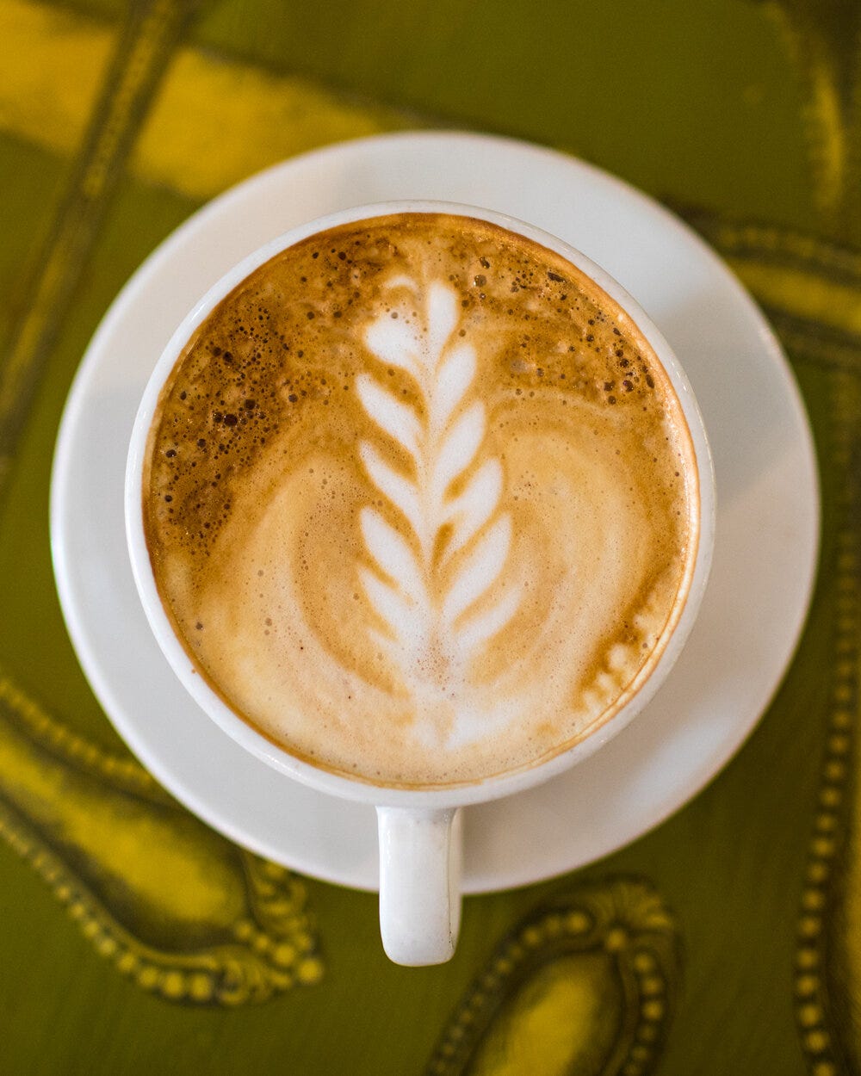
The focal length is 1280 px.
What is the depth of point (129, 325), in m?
0.262
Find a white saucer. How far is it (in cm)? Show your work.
Pixel: (740, 564)
Endpoints: (56, 537), (814, 494)
Size in the image = √((814 − 56)² + (537 − 494)²) = 759 px
True size ≈ 15.5 cm
Distance from the camera = focal length × true size ÷ size in the image = 1280 × 15.5 ÷ 759 = 26.1 cm
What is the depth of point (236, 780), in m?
0.263
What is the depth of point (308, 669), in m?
0.243
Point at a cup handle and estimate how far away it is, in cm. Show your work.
Pixel: (420, 883)
Endpoints: (418, 809), (420, 964)
Size in the image = √((420 − 418)² + (964 − 809)²) = 155 px
True size ≈ 2.8 cm
Distance from the camera = focal length × true size ÷ size in the image = 1280 × 2.8 ÷ 155 = 23.1 cm
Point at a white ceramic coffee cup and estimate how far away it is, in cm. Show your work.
Pixel: (410, 809)
Endpoints: (405, 201), (421, 960)
Size in the image = √((421 − 405)² + (960 − 201)²) = 759 px
True size ≈ 13.9 cm
Distance from the camera = focal length × true size ÷ size in the image = 1280 × 13.9 ÷ 759 = 23.4 cm
